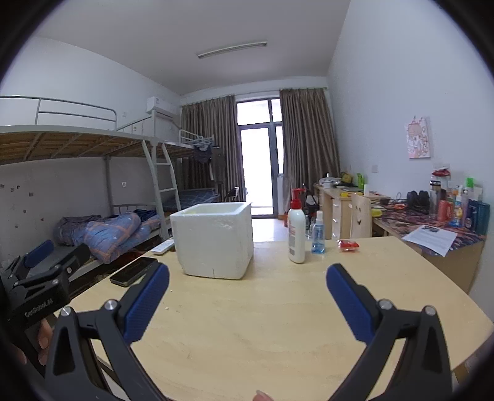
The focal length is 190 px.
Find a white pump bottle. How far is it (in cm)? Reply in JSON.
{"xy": [296, 227], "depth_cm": 45.8}
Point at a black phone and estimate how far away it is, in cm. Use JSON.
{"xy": [133, 270], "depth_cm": 43.1}
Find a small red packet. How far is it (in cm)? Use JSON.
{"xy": [349, 244], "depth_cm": 49.5}
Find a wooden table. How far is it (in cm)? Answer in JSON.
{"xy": [277, 323], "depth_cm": 26.8}
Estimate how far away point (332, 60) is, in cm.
229.9
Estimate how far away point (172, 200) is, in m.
3.375
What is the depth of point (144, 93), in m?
2.605
